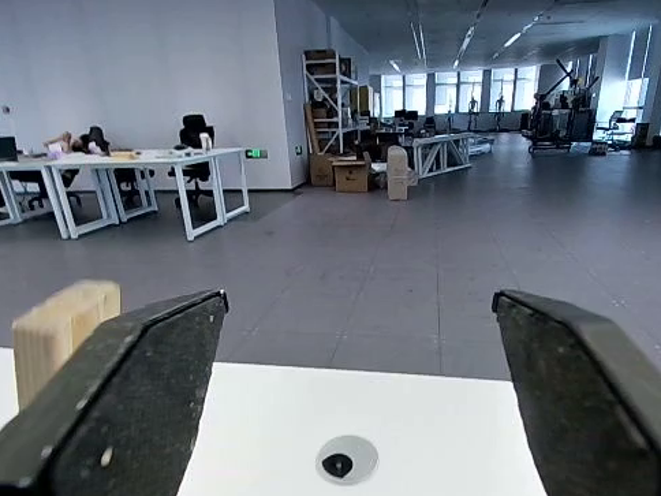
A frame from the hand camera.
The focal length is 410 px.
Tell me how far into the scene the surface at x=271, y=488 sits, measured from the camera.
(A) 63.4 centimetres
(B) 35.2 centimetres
(B) 35.2 centimetres

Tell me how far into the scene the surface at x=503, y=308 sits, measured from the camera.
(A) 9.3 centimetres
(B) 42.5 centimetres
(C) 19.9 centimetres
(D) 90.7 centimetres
(A) 9.3 centimetres

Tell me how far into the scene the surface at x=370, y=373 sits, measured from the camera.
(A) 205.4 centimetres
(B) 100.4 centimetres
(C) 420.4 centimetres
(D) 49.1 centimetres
(D) 49.1 centimetres

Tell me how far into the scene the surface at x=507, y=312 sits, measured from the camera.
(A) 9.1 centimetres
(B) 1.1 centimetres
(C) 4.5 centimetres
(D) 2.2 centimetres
(A) 9.1 centimetres

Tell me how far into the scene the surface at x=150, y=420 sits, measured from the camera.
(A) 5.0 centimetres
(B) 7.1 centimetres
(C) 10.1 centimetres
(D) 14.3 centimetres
(B) 7.1 centimetres

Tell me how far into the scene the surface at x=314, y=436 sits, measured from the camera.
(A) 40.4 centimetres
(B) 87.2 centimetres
(A) 40.4 centimetres

